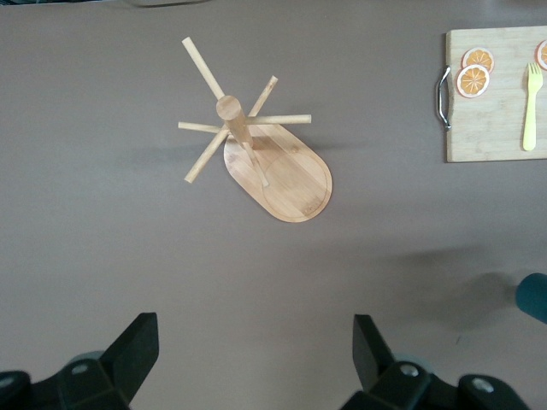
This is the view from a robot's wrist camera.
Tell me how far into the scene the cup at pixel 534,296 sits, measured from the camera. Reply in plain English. That's 57.7 cm.
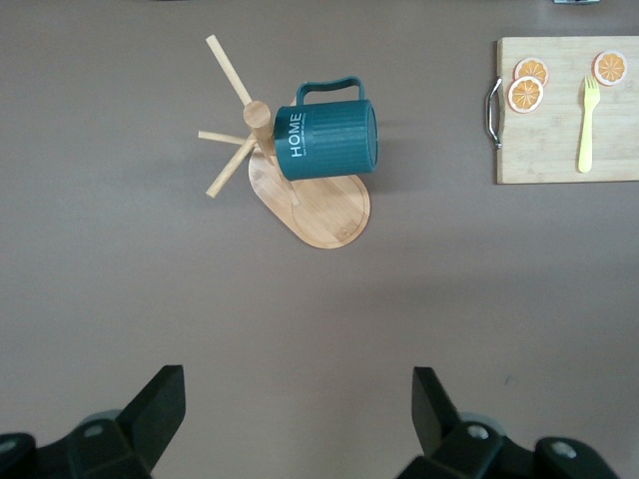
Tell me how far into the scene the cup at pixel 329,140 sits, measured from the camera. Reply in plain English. That's 38.7 cm.
